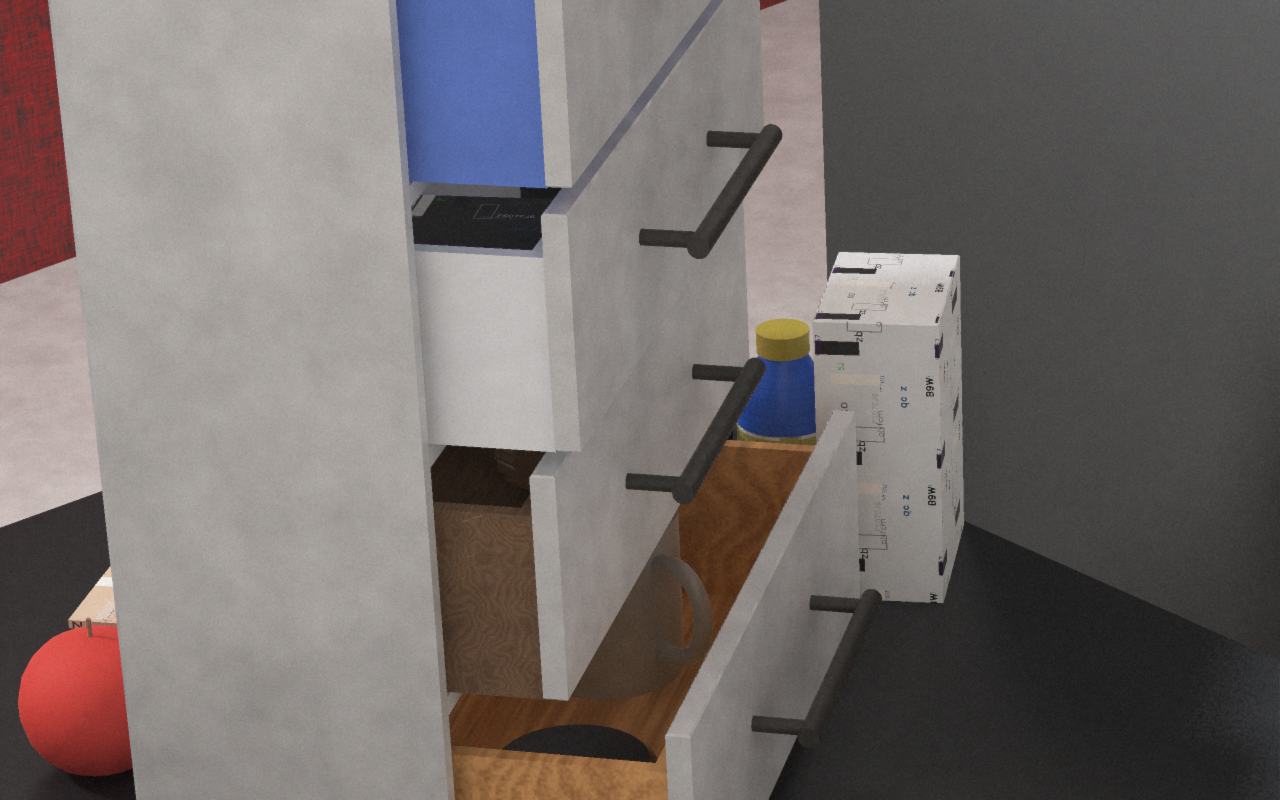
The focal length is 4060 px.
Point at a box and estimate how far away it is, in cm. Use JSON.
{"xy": [898, 412], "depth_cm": 219.9}
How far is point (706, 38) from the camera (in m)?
1.99
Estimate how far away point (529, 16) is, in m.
1.74
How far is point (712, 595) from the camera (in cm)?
223.7
